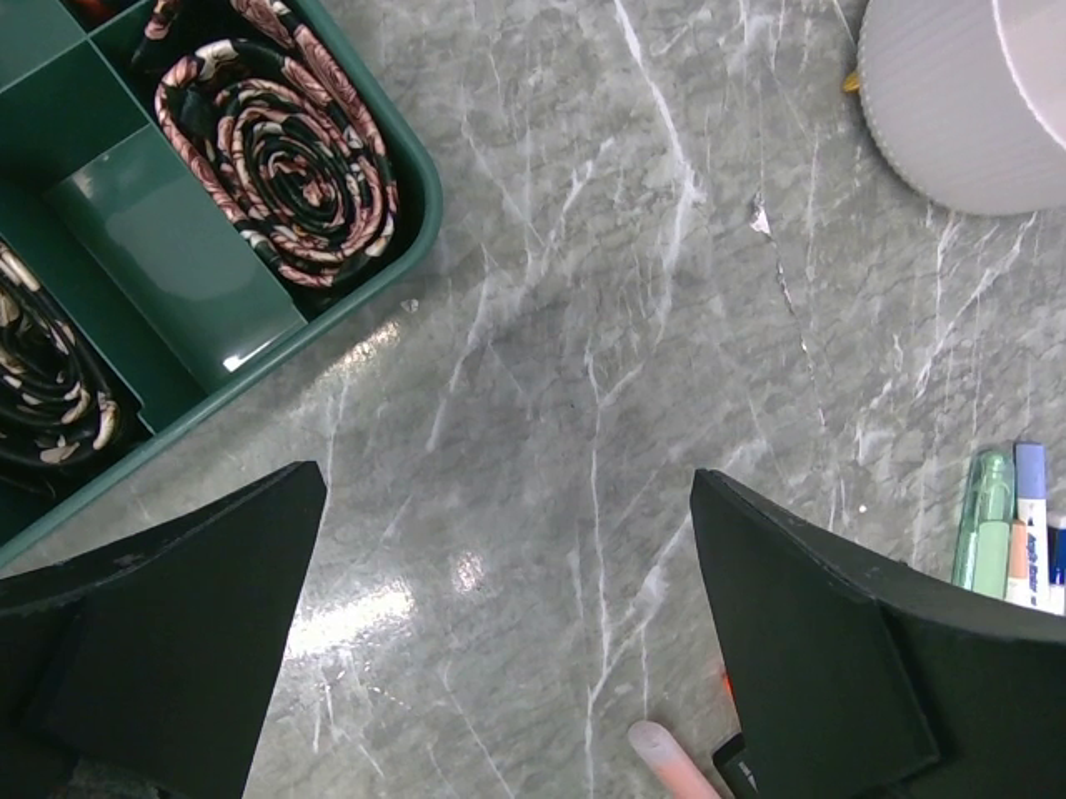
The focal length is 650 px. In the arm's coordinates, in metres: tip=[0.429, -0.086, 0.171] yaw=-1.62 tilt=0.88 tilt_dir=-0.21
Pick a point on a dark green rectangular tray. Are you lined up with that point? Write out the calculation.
Dark green rectangular tray: pixel (150, 233)
Going straight down, the gripper lands at: (456, 434)
Gap right in the picture ≈ -0.129 m
Gap up in the picture ≈ 0.085 m
Picture right, in the arm's axes = (cos(yaw), sin(yaw)) = (cos(-1.62), sin(-1.62)) = (-0.049, -0.999)
Picture up, in the arm's axes = (-sin(yaw), cos(yaw)) = (0.999, -0.049)
Move = gap right × picture right + gap up × picture up = -0.129 × (-0.049, -0.999) + 0.085 × (0.999, -0.049) = (0.091, 0.125) m
Goal = tip + move = (0.429, -0.086) + (0.091, 0.125) = (0.520, 0.039) m
Length of the move = √(0.091² + 0.125²) = 0.155 m
Lined up (within 0.02 m)? 0.155 ≥ 0.02, so no
